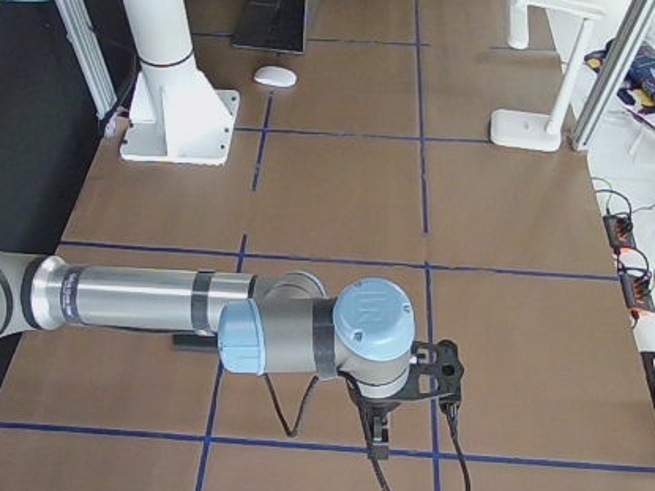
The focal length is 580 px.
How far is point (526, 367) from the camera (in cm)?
110.8
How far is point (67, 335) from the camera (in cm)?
114.1
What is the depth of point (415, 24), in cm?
176.7
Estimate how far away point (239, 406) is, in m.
1.061
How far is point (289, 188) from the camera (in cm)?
137.1
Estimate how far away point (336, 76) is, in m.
1.625
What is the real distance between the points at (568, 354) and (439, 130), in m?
0.663
